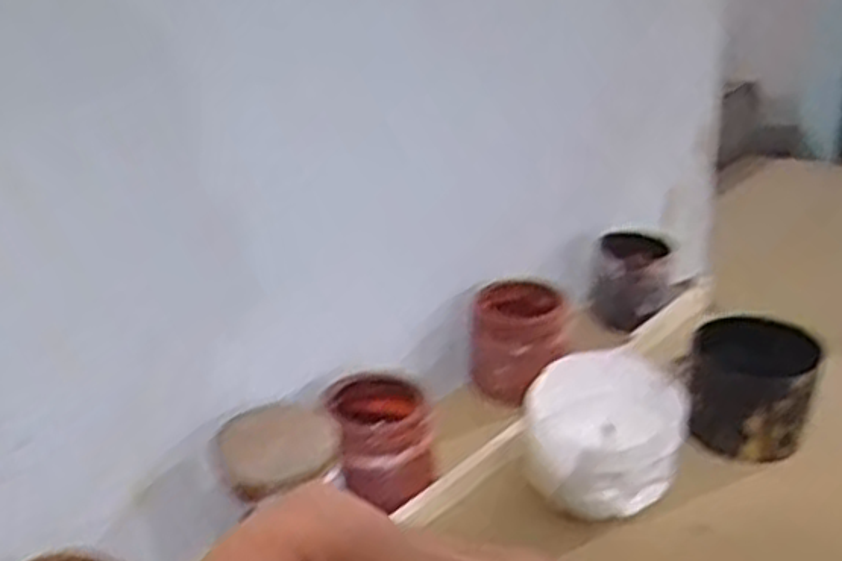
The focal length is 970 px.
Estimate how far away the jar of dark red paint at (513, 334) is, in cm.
54.8
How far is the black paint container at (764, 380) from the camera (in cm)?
50.3
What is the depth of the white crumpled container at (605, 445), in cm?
45.9
